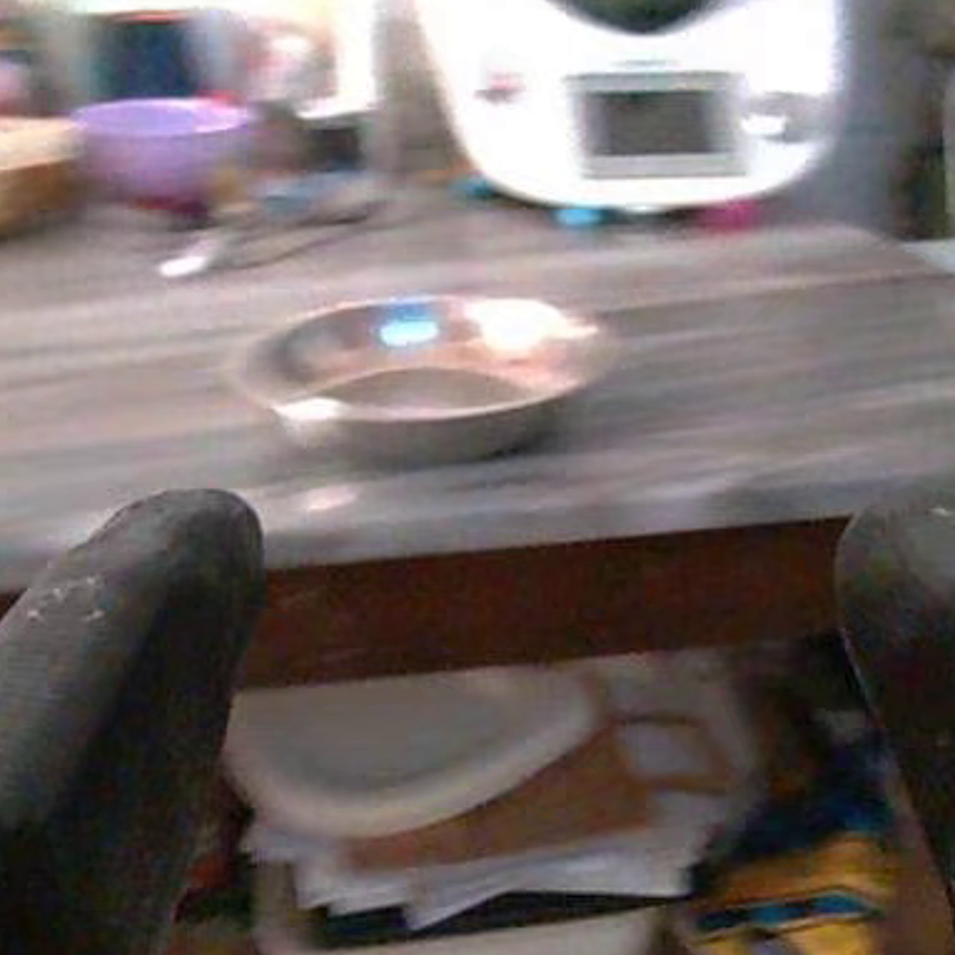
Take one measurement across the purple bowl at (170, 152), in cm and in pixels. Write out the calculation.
Real size: about 11.7 cm
Opposite edges: (86, 152), (245, 152)
Size in the image = 245 - 86 = 159 px
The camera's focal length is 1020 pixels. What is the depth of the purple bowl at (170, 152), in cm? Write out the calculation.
Distance = focal length * real size / size in the image = 1020 * 11.7 / 159 = 75.1 cm
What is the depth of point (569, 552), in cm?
37.8
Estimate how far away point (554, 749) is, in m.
0.87
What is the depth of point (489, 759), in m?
0.84
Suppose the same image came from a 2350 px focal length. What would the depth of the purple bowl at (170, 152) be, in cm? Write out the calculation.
Distance = focal length * real size / size in the image = 2350 * 11.7 / 159 = 172.9 cm
